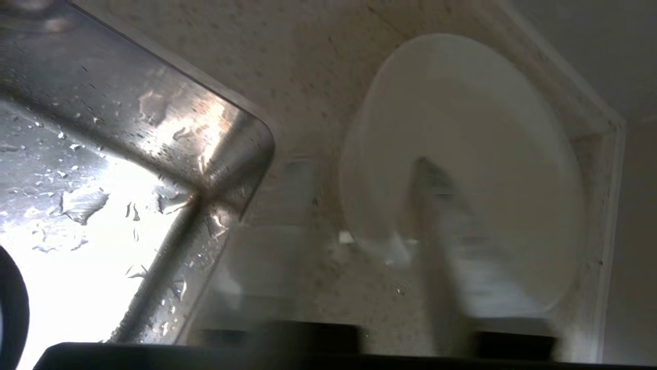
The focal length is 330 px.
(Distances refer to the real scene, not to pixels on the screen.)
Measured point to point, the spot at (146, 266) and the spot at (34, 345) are 88 millimetres apart.
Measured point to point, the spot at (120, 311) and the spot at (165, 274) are 42 millimetres apart.
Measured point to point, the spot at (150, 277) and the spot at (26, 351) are 89 millimetres apart.
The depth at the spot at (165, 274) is 292 millimetres.
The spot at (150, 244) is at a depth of 293 millimetres.
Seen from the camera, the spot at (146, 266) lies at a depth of 285 millimetres.
